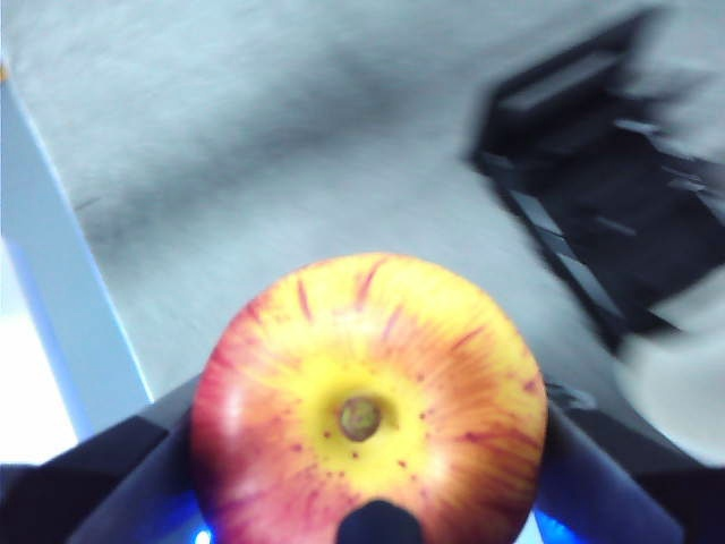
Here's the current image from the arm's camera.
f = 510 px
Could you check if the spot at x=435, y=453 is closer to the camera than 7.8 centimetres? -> No
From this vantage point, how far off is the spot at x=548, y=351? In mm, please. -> 320 millimetres
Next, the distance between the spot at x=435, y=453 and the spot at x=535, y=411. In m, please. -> 0.024 metres
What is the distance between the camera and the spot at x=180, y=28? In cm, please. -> 40.0 centimetres
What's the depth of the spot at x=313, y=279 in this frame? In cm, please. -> 11.9 centimetres
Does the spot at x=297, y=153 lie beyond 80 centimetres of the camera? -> No
